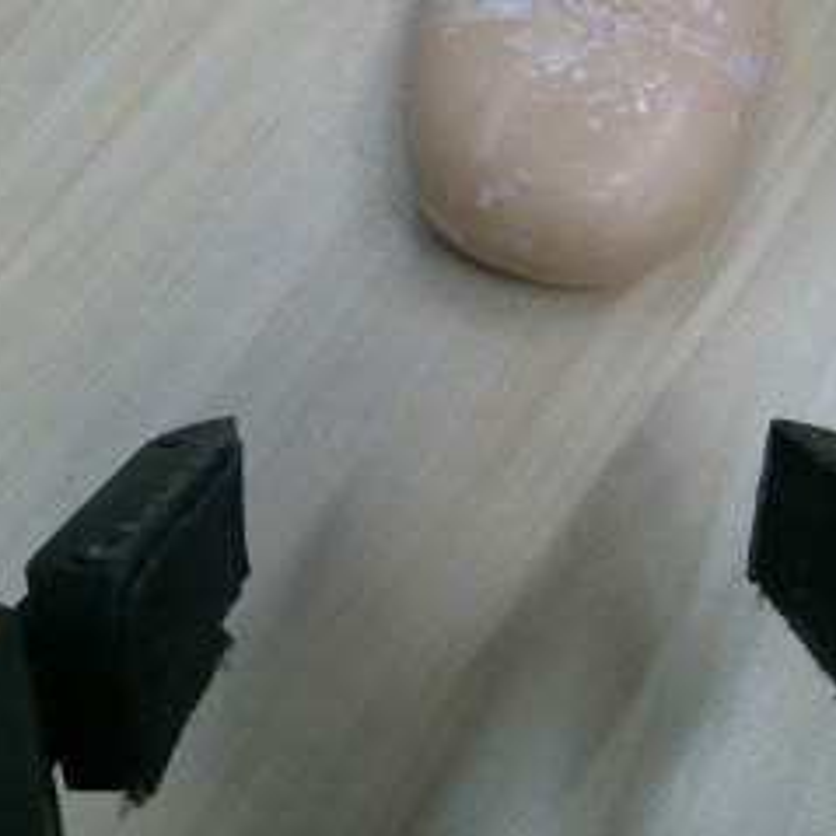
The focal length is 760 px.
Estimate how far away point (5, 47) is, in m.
0.14
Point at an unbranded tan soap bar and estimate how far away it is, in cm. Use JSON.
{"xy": [578, 96], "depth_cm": 11.0}
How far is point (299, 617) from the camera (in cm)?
12.0
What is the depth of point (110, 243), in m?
0.13
